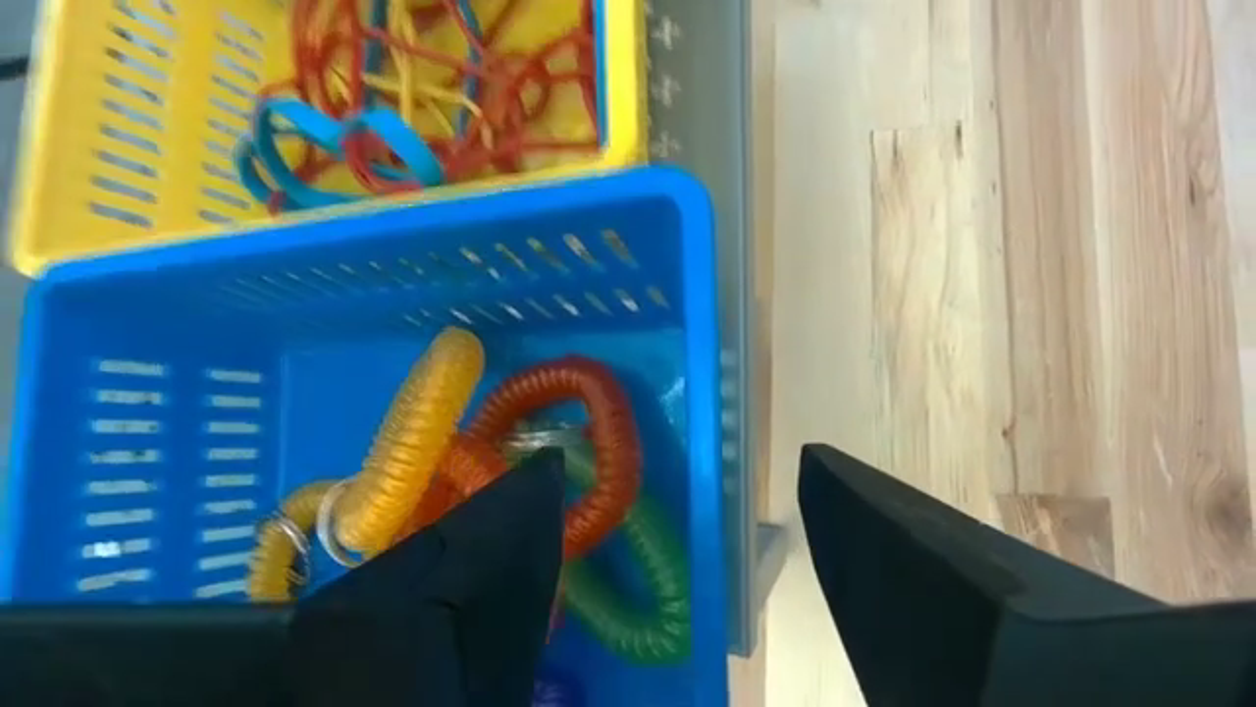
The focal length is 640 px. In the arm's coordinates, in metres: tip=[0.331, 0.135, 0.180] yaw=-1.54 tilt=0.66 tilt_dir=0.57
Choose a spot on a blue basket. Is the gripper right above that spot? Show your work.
Blue basket: pixel (177, 393)
Where the gripper would land: (815, 481)
Gap right in the image ≈ -0.132 m
Gap up in the image ≈ 0.021 m
Image right, in the arm's axes = (cos(yaw), sin(yaw)) = (cos(-1.54), sin(-1.54)) = (0.031, -1.000)
Image up, in the arm's axes = (-sin(yaw), cos(yaw)) = (1.000, 0.031)
Move = gap right * image right + gap up * image up = -0.132 * (0.031, -1.000) + 0.021 * (1.000, 0.031) = (0.017, 0.133) m
Goal = tip + move = (0.331, 0.135) + (0.017, 0.133) = (0.348, 0.268) m
Distance to move = sqrt(0.017^2 + 0.133^2) = 0.134 m
Lined up (within 0.02 m)? 0.134 >= 0.02, so no
